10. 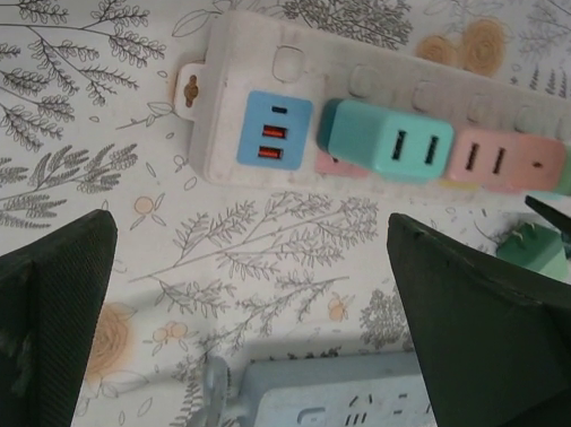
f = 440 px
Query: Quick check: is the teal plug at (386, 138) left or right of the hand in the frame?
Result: right
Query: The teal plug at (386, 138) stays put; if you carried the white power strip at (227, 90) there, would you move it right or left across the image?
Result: right
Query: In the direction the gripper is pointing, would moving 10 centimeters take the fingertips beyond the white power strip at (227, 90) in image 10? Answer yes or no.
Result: yes
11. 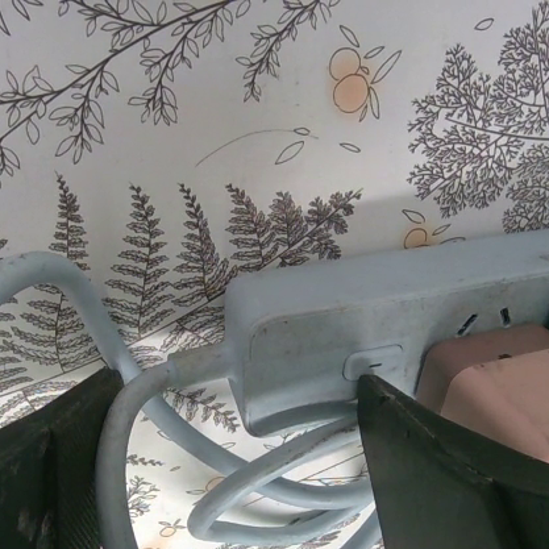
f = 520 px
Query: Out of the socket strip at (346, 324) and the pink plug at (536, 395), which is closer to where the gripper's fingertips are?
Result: the socket strip
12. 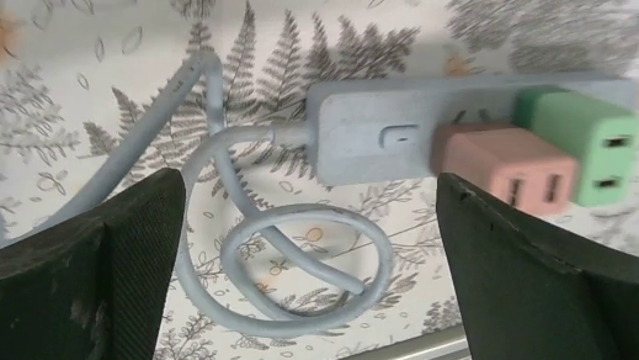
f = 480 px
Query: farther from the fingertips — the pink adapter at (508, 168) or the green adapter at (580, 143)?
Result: the green adapter
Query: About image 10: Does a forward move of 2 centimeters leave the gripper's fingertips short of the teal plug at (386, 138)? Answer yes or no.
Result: yes
